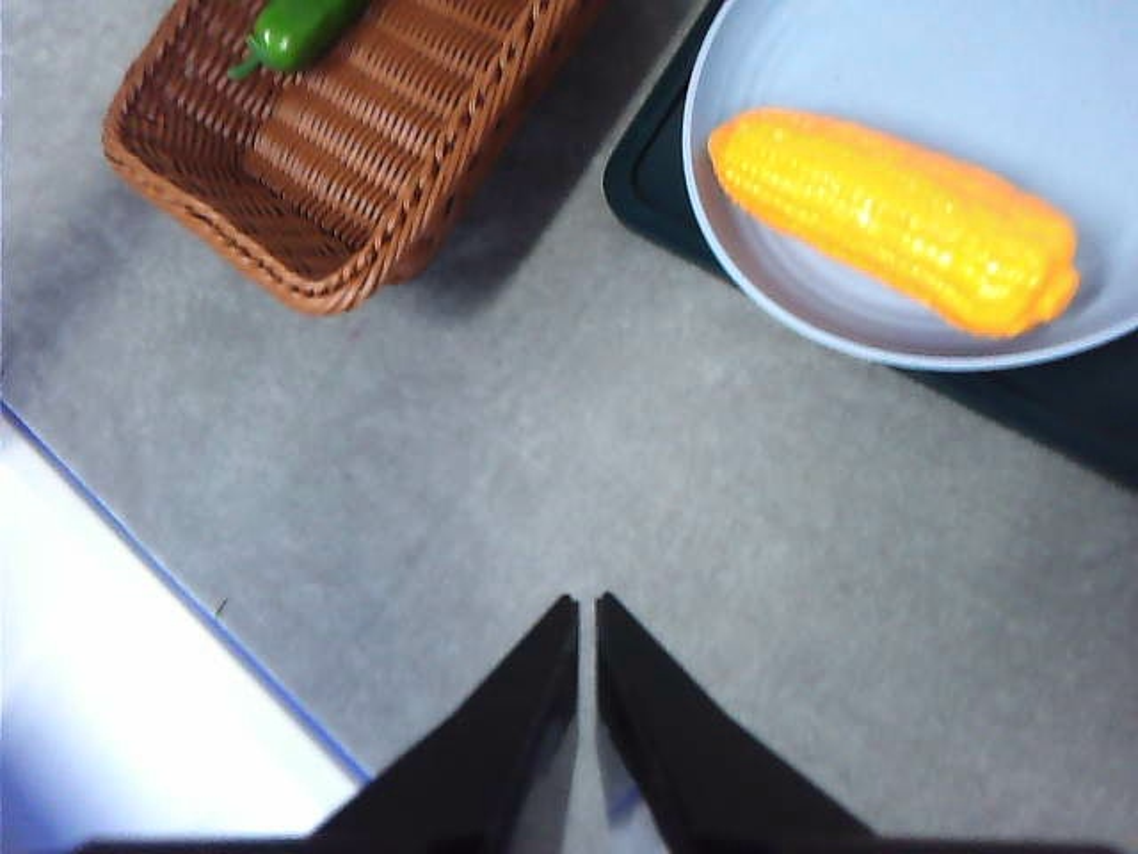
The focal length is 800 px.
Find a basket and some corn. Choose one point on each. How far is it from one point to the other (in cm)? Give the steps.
Basket: pixel (354, 152), depth ≈ 39.3 cm
Corn: pixel (898, 212), depth ≈ 26.3 cm
Gap in the image plane ≈ 22.4 cm
Depth gap = 39.3 − 26.3 = 13.0 cm
Straight-line distance = √(gap in the image plane² + depth gap²) = √(22.4² + 13.0²) = 25.9 cm
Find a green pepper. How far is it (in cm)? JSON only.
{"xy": [294, 27], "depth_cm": 38.1}
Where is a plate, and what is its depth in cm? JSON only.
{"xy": [801, 88], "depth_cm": 32.9}
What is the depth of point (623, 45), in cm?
36.9
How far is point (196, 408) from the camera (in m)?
0.406
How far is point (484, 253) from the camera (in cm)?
36.8
